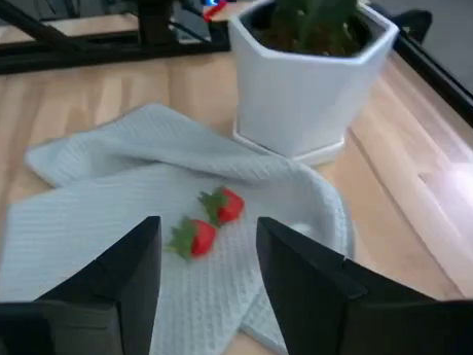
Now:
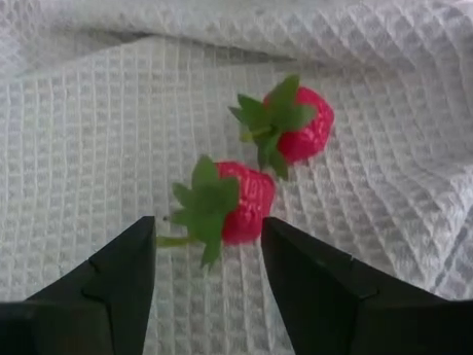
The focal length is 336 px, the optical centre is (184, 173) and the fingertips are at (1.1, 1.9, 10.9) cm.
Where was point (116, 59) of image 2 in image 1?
[144, 172]
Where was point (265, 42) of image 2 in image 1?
[214, 170]
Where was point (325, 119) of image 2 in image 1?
[238, 203]
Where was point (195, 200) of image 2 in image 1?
[180, 234]
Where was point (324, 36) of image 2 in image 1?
[238, 169]
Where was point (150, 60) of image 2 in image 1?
[160, 174]
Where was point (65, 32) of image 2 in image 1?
[116, 157]
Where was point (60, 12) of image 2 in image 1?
[116, 148]
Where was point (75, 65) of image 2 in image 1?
[124, 174]
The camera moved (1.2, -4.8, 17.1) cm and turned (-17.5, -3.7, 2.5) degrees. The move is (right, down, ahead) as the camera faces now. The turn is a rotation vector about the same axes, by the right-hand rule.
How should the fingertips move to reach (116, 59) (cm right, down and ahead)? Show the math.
Same point in image 1: (144, 172)
Lens distortion: small
Without the rotation = (144, 172) rotated by (17.5, 3.7, -2.5) degrees = (162, 68)
Shift in x = 162 − 116 = 46 px
Pixels from centre = 162 − 184 = -22 px
Depth = (focal length × move right − pixels from centre × move ahead) ÷ shift = (336 × 1.2 − (-22) × 17.1) ÷ 46 = (403.2 − (-376.2)) ÷ 46 = 779.4 ÷ 46 = 16.9 cm
Right of the camera = (x − centre x) × depth ÷ focal length = (116 − 184) × 16.9 ÷ 336 = -3.4 cm
Down from the camera = (y − centre y) × depth ÷ focal length = (59 − 173) × 16.9 ÷ 336 = -5.7 cm
From the fingertips = (right, down, depth) − fingertips = (-3.4, -5.7, 16.9) − (1.1, 1.9, 10.9) = (-4.5, -7.6, 6.0) cm
Would closing now pinch that exact spot? no
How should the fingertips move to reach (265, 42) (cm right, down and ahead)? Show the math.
Same point in image 1: (214, 170)
Lens distortion: small, but the parallax is too slight for a reliable depth
Depth by eye ≈ 15.0 cm
Right of the camera = (x − centre x) × depth ÷ focal length = (265 − 184) × 15.0 ÷ 336 = 3.6 cm
Down from the camera = (y − centre y) × depth ÷ focal length = (42 − 173) × 15.0 ÷ 336 = -5.8 cm
From the fingertips = (right, down, depth) − fingertips = (3.6, -5.8, 15.0) − (1.1, 1.9, 10.9) = (2.5, -7.7, 4.1) cm
Would closing now pinch that exact spot? no
